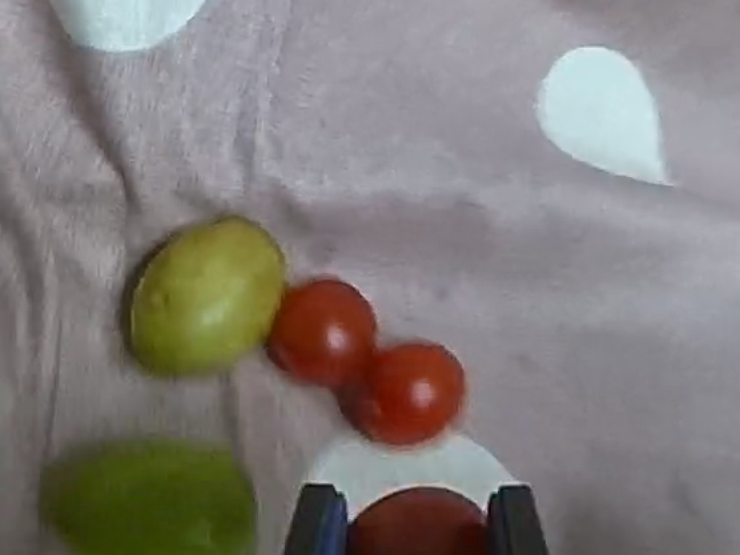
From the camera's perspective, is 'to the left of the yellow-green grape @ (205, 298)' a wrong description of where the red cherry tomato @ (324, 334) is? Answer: yes
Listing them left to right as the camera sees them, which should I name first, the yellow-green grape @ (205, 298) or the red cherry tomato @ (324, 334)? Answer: the yellow-green grape
